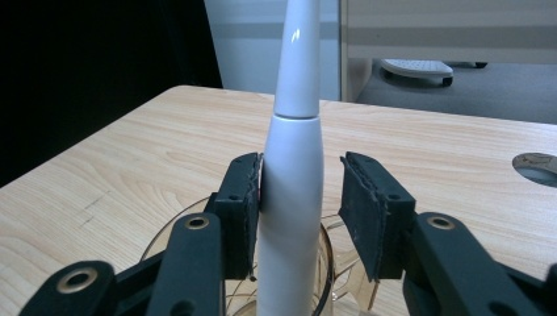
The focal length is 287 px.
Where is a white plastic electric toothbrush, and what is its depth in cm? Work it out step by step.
Pixel: (293, 164)
Endpoints: (263, 156), (322, 160)
Span in pixels = √((322 − 263)² + (160 − 156)²) = 59 px
Physical span ≈ 1.9 cm
Depth = focal length × physical span ÷ span in pixels = 287 × 1.9 ÷ 59 = 9.2 cm
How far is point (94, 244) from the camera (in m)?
0.26
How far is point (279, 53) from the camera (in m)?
1.35
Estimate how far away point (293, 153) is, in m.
0.09
